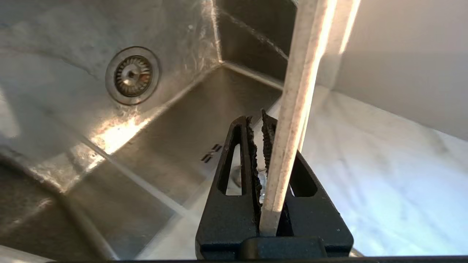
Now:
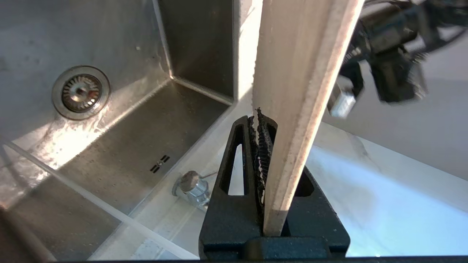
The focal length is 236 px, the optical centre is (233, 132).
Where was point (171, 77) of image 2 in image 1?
[220, 61]
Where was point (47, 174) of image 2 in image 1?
[102, 158]
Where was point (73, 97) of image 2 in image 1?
[125, 81]
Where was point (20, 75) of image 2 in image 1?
[77, 56]
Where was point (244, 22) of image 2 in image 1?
out of view
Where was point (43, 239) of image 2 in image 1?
[99, 226]
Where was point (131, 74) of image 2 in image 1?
[181, 57]
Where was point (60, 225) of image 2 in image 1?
[114, 213]
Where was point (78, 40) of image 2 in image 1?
[132, 19]
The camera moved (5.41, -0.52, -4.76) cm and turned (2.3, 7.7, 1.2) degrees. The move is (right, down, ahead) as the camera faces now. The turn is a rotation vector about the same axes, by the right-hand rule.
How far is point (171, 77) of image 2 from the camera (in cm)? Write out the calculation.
Match in image 1: (220, 61)
Lens distortion: small
Without the rotation = (220, 61) rotated by (-2.3, -7.7, -1.2) degrees = (187, 71)
Shift in x = 187 - 171 = 16 px
Pixels from centre = 187 - 233 = -46 px
Depth = (focal length × move right - pixels from centre × move ahead) / shift = (236 × 5.41 - (-46) × (-4.76)) / 16 = (1276.76 - 218.96) / 16 = 1057.8 / 16 = 66.1 cm
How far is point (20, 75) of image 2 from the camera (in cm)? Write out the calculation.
Match in image 1: (77, 56)
Lens distortion: small
Without the rotation = (77, 56) rotated by (-2.3, -7.7, -1.2) degrees = (27, 63)
Shift in y = 63 - 75 = -12 px
Pixels from centre = 63 - 132 = -69 px
Depth = (focal length × move down - pixels from centre × move ahead) / shift = (236 × (-0.52) - (-69) × (-4.76)) / (-12) = (-122.72 - 328.44) / (-12) = -451.16 / (-12) = 37.6 cm
